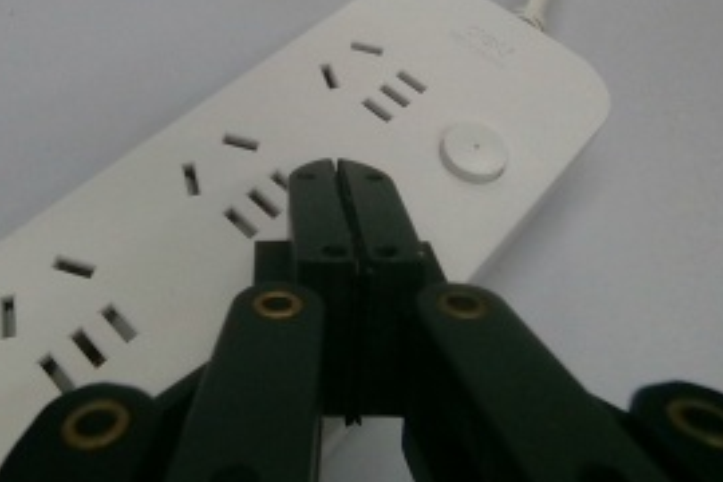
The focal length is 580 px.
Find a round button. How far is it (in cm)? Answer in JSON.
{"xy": [475, 153], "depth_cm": 12.4}
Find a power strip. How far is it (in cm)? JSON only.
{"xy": [424, 89], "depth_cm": 13.7}
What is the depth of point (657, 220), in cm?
15.6
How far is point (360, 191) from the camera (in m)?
0.09
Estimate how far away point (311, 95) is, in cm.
13.4
